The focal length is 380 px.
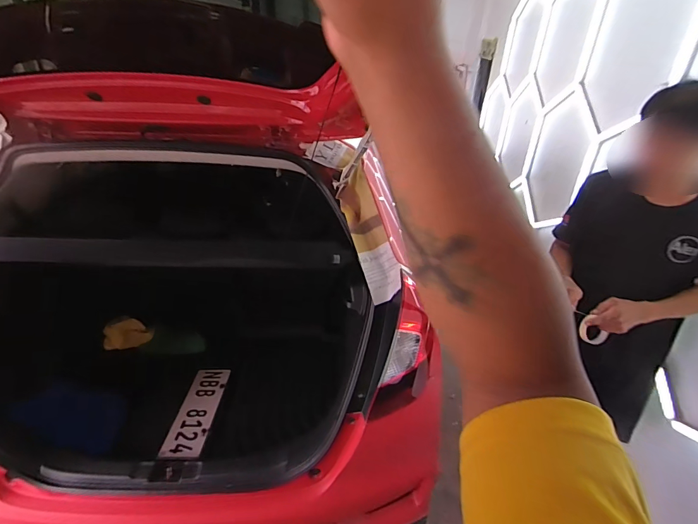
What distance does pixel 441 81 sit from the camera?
0.181 metres

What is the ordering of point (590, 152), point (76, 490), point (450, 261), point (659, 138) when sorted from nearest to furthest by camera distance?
1. point (450, 261)
2. point (659, 138)
3. point (76, 490)
4. point (590, 152)

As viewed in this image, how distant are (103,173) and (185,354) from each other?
82.7 centimetres

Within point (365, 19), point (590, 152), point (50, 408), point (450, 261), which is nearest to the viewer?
point (365, 19)

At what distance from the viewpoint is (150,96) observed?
3.112 ft

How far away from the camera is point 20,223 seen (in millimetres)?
1319

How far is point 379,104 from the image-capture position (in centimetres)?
18.7

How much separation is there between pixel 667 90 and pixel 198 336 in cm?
188.6

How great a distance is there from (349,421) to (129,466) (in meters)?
0.659

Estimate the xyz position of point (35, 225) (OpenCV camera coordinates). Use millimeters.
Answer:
(-1109, -128, 1346)

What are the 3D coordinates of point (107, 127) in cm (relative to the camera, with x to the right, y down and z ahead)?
(-64.0, -35.6, 101.1)

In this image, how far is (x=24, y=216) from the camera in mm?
1322

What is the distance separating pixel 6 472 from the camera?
3.447 ft

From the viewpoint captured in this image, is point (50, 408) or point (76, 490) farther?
point (50, 408)

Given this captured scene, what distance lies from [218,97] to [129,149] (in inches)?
12.29

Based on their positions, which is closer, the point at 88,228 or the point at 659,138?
the point at 659,138

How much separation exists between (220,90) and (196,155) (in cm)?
22.5

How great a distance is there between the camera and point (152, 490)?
108.1 cm

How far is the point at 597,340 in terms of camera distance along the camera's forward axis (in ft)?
3.692

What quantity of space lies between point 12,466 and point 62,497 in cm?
16.0

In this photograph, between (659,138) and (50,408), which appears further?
(50,408)

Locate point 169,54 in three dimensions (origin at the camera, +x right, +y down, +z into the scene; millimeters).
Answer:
(-433, -500, 920)

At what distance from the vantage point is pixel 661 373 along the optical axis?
141.5cm
